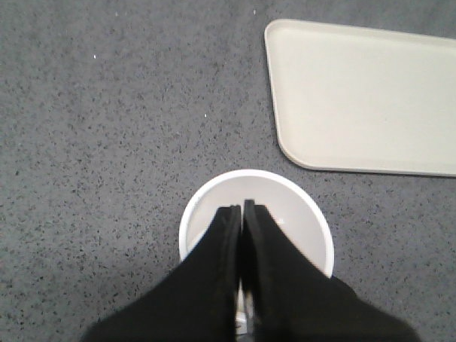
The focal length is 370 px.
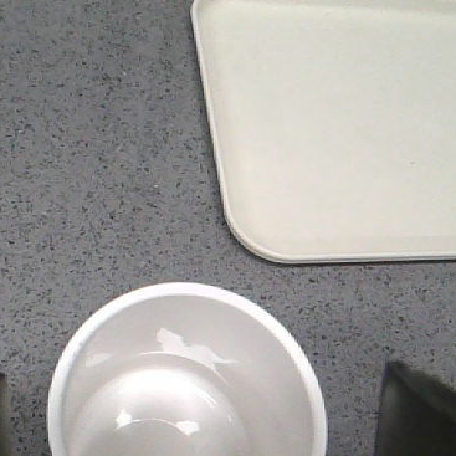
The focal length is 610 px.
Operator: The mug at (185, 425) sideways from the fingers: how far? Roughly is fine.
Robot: left: 2 millimetres
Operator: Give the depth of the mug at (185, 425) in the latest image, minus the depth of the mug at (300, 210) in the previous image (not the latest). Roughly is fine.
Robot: 40 millimetres
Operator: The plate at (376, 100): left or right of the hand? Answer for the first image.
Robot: right
